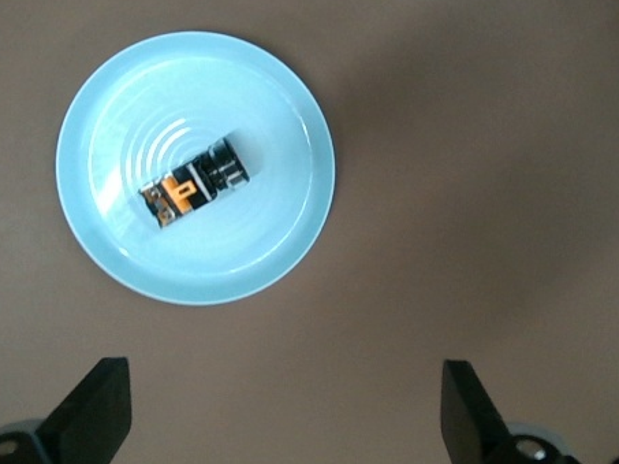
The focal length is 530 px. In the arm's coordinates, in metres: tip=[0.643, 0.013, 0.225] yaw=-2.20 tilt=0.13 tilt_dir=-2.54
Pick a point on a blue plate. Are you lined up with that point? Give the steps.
Blue plate: pixel (276, 252)
Where the gripper would land: (269, 235)
Gap right in the image ≈ 0.005 m
Gap up in the image ≈ -0.011 m
Image right, in the arm's axes = (cos(yaw), sin(yaw)) = (cos(-2.20), sin(-2.20)) = (-0.589, -0.808)
Image up, in the arm's axes = (-sin(yaw), cos(yaw)) = (0.808, -0.589)
Move = gap right × image right + gap up × image up = 0.005 × (-0.589, -0.808) + (-0.011) × (0.808, -0.589) = (-0.012, 0.002) m
Target = tip + move = (0.643, 0.013) + (-0.012, 0.002) = (0.631, 0.015) m
Length of the move = √((-0.012)² + 0.002²) = 0.012 m
Lined up (within 0.02 m)? 0.012 < 0.02, so yes
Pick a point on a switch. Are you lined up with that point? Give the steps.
Switch: pixel (194, 185)
Where the gripper would land: (269, 235)
Gap right in the image ≈ -0.047 m
Gap up in the image ≈ 0.042 m
Image right, in the arm's axes = (cos(yaw), sin(yaw)) = (cos(-2.20), sin(-2.20)) = (-0.589, -0.808)
Image up, in the arm's axes = (-sin(yaw), cos(yaw)) = (0.808, -0.589)
Move = gap right × image right + gap up × image up = -0.047 × (-0.589, -0.808) + 0.042 × (0.808, -0.589) = (0.062, 0.013) m
Target = tip + move = (0.643, 0.013) + (0.062, 0.013) = (0.705, 0.026) m
Length of the move = √(0.062² + 0.013²) = 0.063 m
Lined up (within 0.02 m)? 0.063 ≥ 0.02, so no
